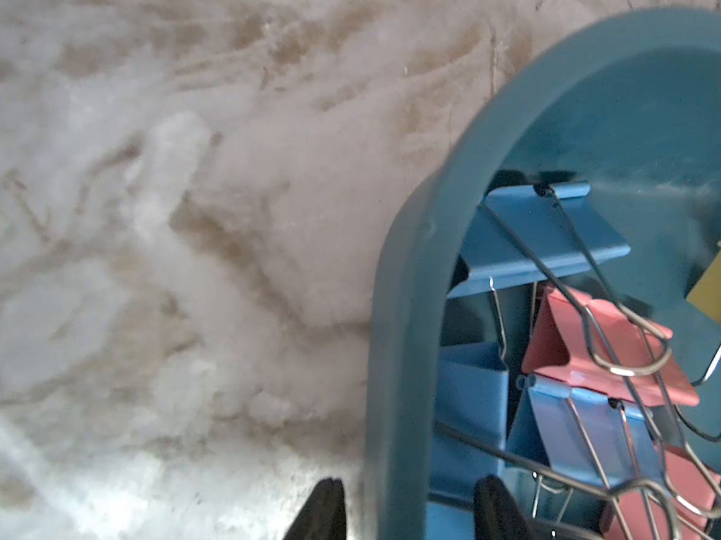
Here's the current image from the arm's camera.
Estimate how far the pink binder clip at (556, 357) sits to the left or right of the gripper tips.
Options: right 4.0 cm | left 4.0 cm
right 4.0 cm
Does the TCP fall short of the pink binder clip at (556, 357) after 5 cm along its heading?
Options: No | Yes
No
